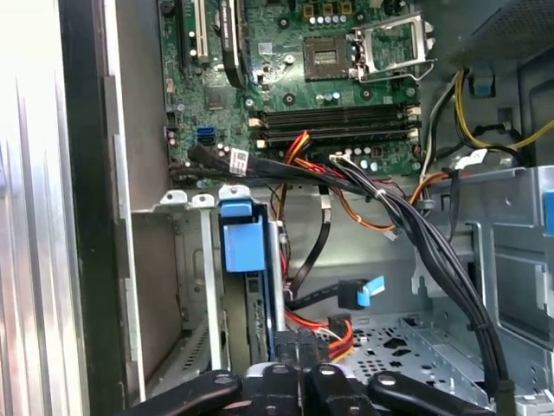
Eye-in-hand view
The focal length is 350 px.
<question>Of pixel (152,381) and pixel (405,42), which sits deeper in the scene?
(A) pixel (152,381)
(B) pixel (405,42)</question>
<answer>B</answer>
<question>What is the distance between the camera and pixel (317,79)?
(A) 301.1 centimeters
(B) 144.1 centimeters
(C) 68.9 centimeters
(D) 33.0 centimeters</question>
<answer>D</answer>
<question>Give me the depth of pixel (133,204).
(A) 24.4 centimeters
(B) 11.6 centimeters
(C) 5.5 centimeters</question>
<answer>A</answer>
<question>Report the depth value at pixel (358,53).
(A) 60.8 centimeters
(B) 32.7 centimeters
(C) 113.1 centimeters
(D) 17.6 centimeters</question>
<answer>B</answer>
